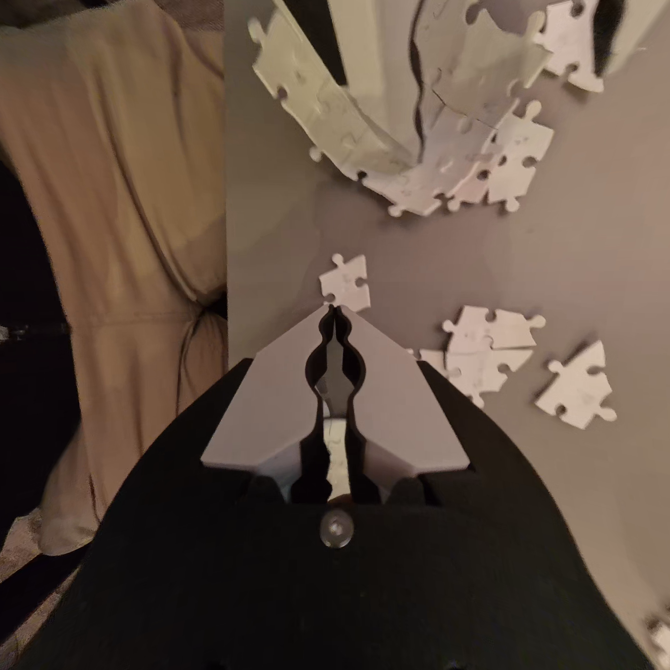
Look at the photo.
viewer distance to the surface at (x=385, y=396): 0.08m
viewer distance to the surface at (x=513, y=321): 0.14m
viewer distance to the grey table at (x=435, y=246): 0.15m
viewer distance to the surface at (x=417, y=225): 0.15m
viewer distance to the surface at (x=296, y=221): 0.16m
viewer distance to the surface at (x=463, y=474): 0.06m
